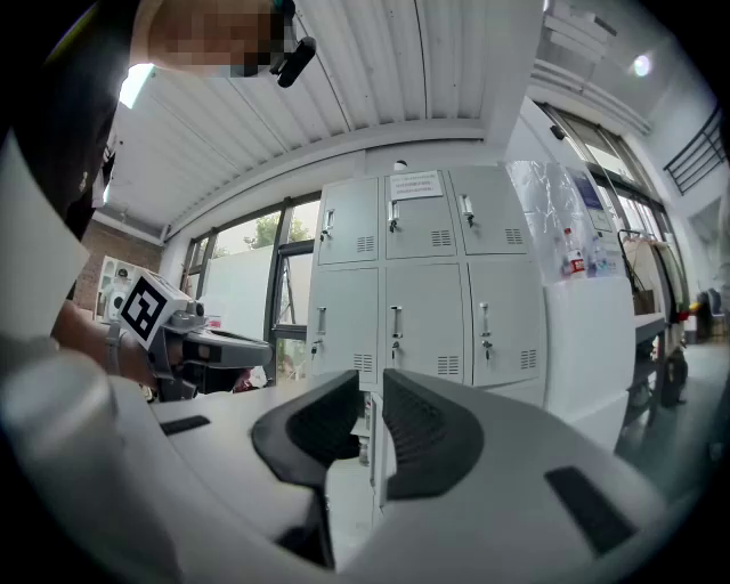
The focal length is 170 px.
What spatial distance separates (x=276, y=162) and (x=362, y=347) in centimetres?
219.6

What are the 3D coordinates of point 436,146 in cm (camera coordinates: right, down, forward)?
(62.5, -129.5, 126.3)

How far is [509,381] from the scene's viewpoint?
1.434 ft

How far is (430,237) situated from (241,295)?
2.244 meters

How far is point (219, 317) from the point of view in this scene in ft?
3.860

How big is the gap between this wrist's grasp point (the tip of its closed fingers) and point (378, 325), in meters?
0.497

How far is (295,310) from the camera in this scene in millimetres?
1674

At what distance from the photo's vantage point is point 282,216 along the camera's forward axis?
186.7cm

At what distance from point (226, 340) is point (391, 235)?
24.16 inches

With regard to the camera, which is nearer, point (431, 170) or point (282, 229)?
point (431, 170)

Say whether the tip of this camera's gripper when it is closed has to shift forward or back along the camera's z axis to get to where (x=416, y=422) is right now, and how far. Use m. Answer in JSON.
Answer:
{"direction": "back", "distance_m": 0.029}

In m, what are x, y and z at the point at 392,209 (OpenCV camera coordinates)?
(0.103, -0.324, 0.676)

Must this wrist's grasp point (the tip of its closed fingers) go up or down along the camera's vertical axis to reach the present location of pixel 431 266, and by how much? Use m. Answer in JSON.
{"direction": "up", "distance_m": 0.128}

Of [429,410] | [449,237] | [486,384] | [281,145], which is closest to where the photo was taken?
[429,410]

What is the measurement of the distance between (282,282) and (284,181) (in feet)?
3.827

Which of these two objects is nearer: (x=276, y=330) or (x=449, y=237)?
(x=449, y=237)

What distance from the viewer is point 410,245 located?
2.055 feet

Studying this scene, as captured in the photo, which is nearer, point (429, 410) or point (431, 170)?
point (429, 410)

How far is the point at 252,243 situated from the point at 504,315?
2655mm

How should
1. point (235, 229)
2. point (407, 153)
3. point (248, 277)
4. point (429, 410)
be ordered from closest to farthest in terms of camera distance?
1. point (429, 410)
2. point (407, 153)
3. point (248, 277)
4. point (235, 229)

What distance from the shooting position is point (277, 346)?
1.577 m

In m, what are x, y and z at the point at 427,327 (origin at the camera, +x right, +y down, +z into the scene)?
(0.197, 0.136, 0.552)

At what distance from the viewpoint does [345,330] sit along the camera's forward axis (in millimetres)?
623

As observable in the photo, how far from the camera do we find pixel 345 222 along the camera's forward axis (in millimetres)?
723

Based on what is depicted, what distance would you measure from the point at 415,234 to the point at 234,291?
7.724ft

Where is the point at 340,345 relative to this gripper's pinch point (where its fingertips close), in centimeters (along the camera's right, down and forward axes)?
(-9.6, 16.1, 50.9)

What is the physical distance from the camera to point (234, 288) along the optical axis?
1948 millimetres
